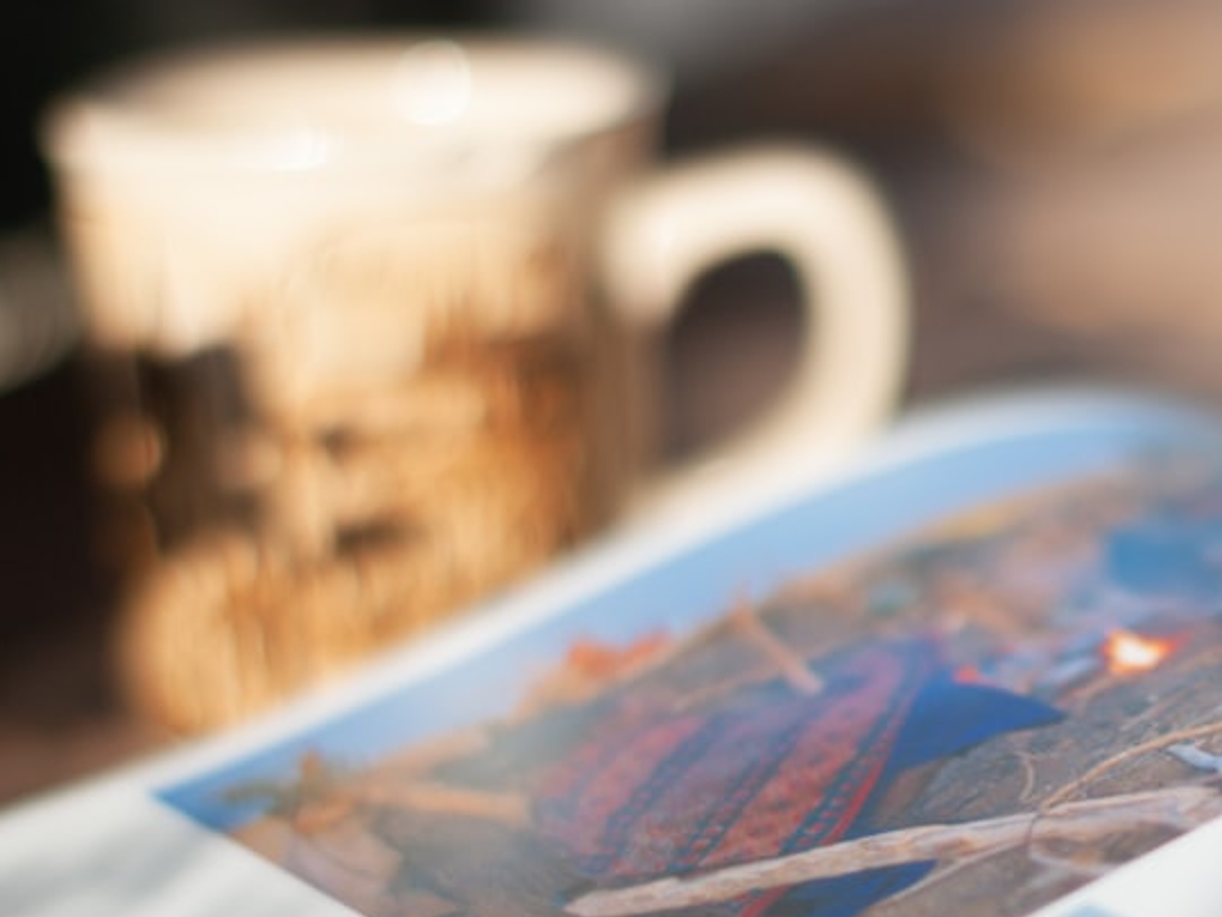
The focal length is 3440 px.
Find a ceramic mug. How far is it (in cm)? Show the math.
Pixel: (408, 331)
Edge pixels: (96, 433), (870, 189)
Size in pixels = sqrt((870 - 96)**2 + (433 - 189)**2) = 812 px
Physical size ~ 10.5 cm
Distance = focal length * physical size / size in pixels = 3440 * 10.5 / 812 = 44.5 cm
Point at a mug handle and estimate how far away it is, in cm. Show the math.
Pixel: (822, 268)
Edge pixels: (713, 155), (845, 449)
Size in pixels = sqrt((845 - 713)**2 + (449 - 155)**2) = 322 px
Physical size ~ 4.6 cm
Distance = focal length * physical size / size in pixels = 3440 * 4.6 / 322 = 49.1 cm
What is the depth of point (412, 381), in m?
0.438
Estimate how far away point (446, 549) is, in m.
0.449
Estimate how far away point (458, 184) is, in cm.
43.2
